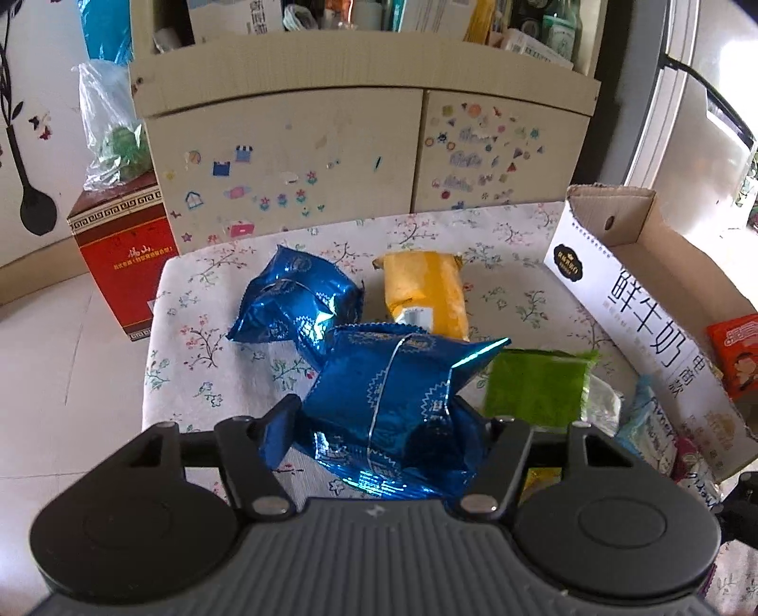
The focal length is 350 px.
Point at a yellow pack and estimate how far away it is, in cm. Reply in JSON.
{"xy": [424, 294], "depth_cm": 22.5}
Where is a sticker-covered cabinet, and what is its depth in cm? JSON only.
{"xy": [293, 156], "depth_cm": 30.4}
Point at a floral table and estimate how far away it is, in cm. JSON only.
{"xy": [198, 285], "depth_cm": 29.4}
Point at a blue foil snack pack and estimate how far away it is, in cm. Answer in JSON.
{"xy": [393, 403], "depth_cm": 12.0}
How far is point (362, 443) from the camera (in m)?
0.119
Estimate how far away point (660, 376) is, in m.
0.209
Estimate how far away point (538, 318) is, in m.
0.278
